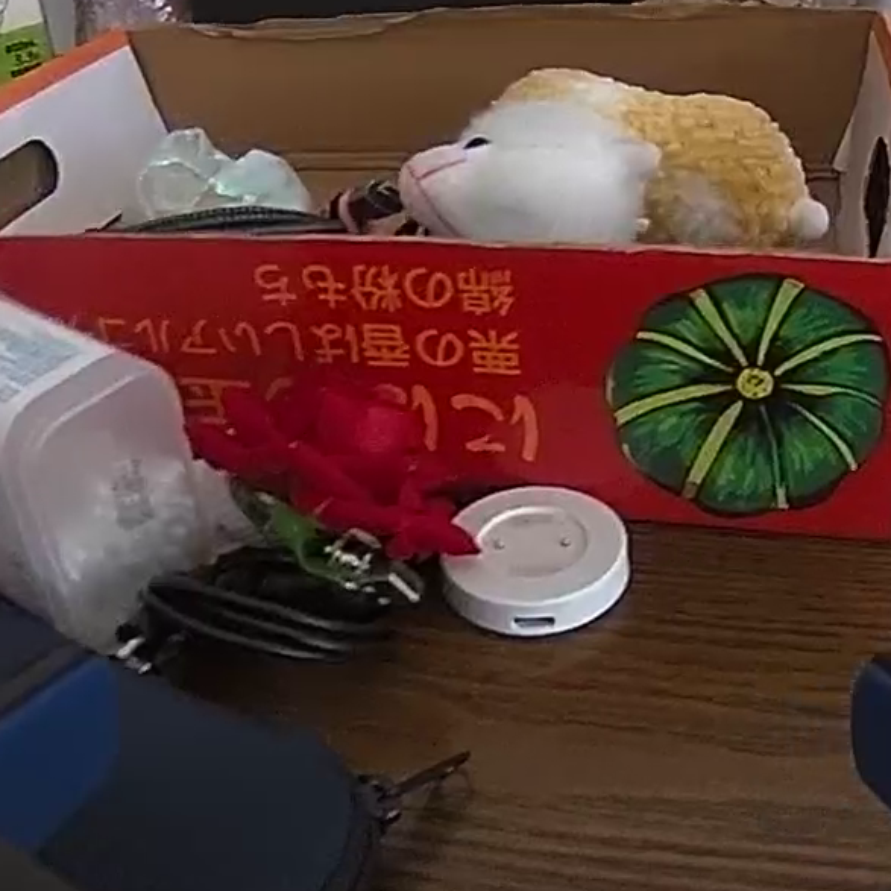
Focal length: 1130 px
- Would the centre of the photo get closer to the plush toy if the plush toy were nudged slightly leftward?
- yes
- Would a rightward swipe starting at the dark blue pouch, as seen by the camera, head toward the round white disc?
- yes
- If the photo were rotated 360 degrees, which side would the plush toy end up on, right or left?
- right
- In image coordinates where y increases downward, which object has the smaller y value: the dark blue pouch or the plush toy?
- the plush toy
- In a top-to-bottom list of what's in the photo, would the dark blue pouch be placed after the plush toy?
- yes
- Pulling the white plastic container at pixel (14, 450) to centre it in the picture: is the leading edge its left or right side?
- right
